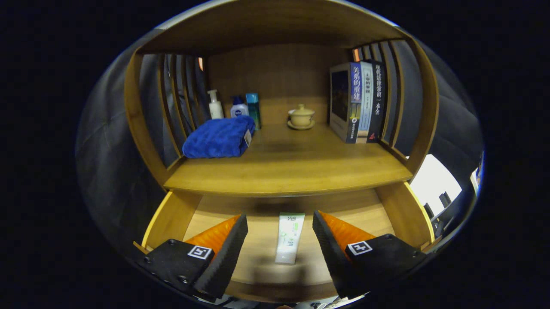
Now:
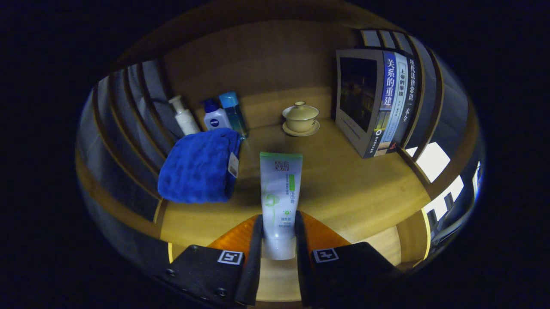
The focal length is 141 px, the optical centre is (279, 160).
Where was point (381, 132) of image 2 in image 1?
[357, 121]
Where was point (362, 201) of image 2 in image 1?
[341, 164]
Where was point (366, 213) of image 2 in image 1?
[344, 171]
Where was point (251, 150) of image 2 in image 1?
[262, 135]
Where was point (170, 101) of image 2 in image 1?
[208, 92]
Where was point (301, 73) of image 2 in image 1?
[305, 85]
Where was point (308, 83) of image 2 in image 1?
[309, 93]
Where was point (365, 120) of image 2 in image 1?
[345, 113]
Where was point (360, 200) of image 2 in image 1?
[340, 163]
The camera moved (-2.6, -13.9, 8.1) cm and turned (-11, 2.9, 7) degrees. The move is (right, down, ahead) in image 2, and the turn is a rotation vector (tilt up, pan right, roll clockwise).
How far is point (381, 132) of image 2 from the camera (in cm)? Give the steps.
In image 1: (357, 121)
Lens distortion: too large to triangulate
Estimated depth ≈ 21.2 cm
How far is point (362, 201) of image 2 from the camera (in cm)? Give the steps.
In image 1: (341, 164)
Lens distortion: too large to triangulate
Estimated depth ≈ 19.9 cm
